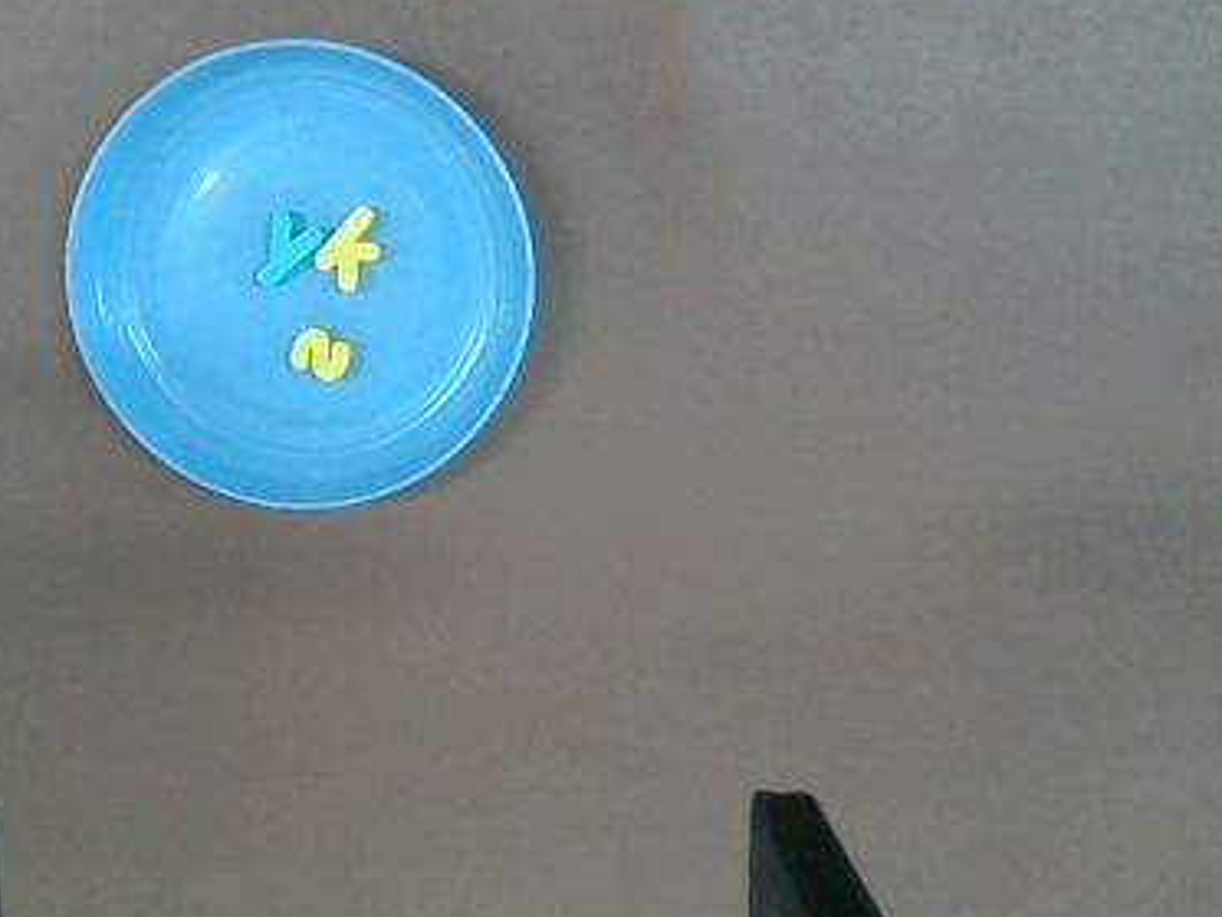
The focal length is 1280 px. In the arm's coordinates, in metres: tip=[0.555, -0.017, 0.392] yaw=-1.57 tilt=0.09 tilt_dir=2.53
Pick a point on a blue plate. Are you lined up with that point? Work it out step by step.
Blue plate: pixel (228, 185)
Spot straight below the gripper: (484, 338)
Gap right in the picture ≈ -0.109 m
Gap up in the picture ≈ 0.067 m
Picture right, in the arm's axes = (cos(yaw), sin(yaw)) = (cos(-1.57), sin(-1.57)) = (0.001, -1.000)
Picture up, in the arm's axes = (-sin(yaw), cos(yaw)) = (1.000, 0.001)
Move = gap right × picture right + gap up × picture up = -0.109 × (0.001, -1.000) + 0.067 × (1.000, 0.001) = (0.067, 0.109) m
Goal = tip + move = (0.555, -0.017) + (0.067, 0.109) = (0.622, 0.092) m
Distance to move = √(0.067² + 0.109²) = 0.128 m
Lined up (within 0.02 m)? 0.128 ≥ 0.02, so no
